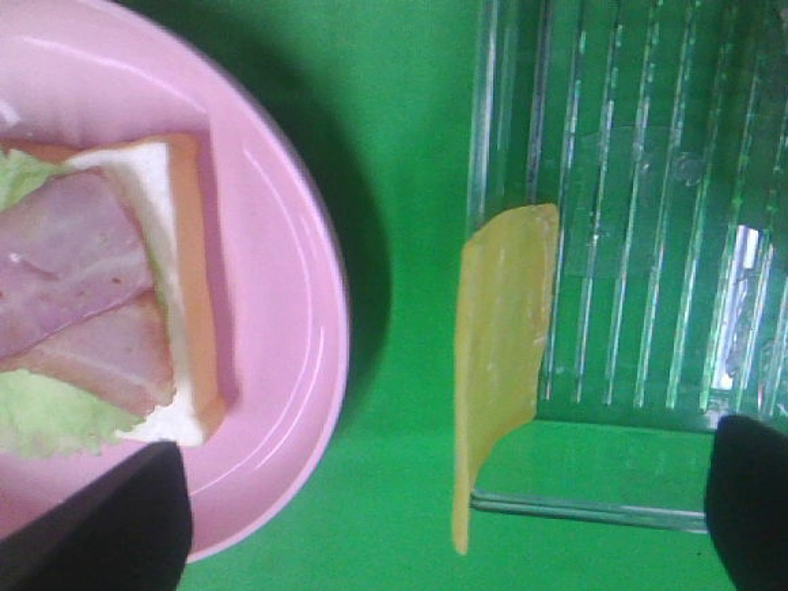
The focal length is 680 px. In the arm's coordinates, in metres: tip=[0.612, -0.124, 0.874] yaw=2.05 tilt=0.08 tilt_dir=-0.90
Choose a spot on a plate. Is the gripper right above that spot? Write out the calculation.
Plate: pixel (91, 74)
Going straight down, the gripper lands at: (449, 335)
Offset right in the image ≈ -0.126 m
Offset up in the image ≈ 0.057 m
Image right, in the arm's axes = (cos(yaw), sin(yaw)) = (cos(2.05), sin(2.05)) = (-0.461, 0.887)
Image up, in the arm's axes = (-sin(yaw), cos(yaw)) = (-0.887, -0.461)
Move = offset right × image right + offset up × image up = -0.126 × (-0.461, 0.887) + 0.057 × (-0.887, -0.461) = (0.008, -0.138) m
Goal = tip + move = (0.612, -0.124) + (0.008, -0.138) = (0.620, -0.262) m
Length of the move = √(0.008² + (-0.138)²) = 0.138 m
Lined up (within 0.02 m)? 0.138 ≥ 0.02, so no
